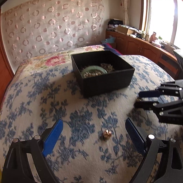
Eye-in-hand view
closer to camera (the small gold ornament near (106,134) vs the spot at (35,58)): small gold ornament near (106,134)
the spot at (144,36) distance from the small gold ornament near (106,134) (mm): 1943
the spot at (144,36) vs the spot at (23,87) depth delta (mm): 1024
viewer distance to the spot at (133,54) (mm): 1388
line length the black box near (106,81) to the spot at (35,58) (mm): 1327
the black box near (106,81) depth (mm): 176
